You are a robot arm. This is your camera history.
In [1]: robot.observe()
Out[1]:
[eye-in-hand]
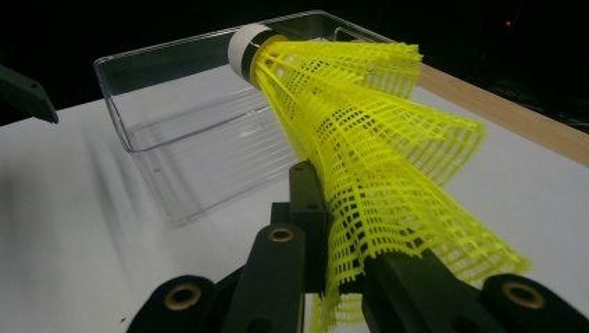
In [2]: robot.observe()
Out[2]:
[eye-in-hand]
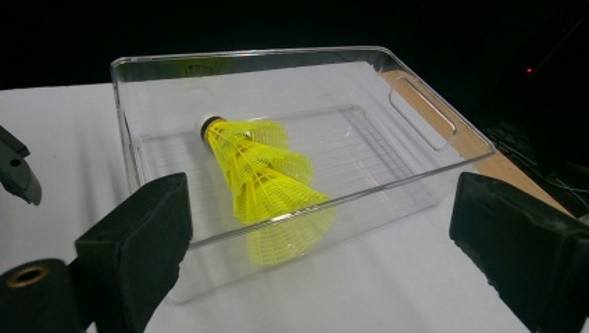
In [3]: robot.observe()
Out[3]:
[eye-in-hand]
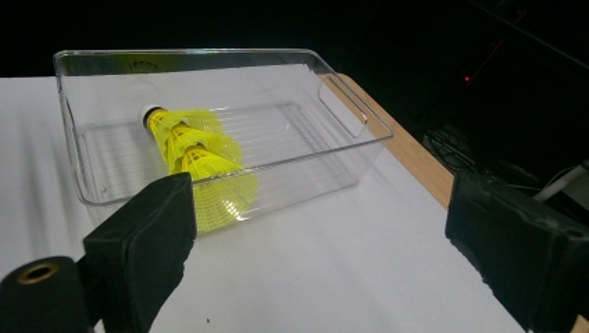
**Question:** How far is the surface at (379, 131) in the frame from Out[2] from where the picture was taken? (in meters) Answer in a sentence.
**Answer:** The image puts the surface at (379, 131) in the frame from Out[2] at a depth of 0.348 m.

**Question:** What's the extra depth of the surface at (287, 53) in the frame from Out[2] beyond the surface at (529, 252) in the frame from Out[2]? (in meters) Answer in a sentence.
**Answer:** Measured from the camera, the surface at (287, 53) in the frame from Out[2] sits behind the surface at (529, 252) in the frame from Out[2] by 0.201 m.

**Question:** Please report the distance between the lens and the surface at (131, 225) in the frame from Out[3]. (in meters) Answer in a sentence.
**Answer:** From where the picture was taken, the surface at (131, 225) in the frame from Out[3] is about 0.061 m away.

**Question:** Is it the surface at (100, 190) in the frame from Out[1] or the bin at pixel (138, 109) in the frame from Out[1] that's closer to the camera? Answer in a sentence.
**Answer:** Depth-wise, of the surface at (100, 190) in the frame from Out[1] and the bin at pixel (138, 109) in the frame from Out[1], the nearer is the surface at (100, 190) in the frame from Out[1].

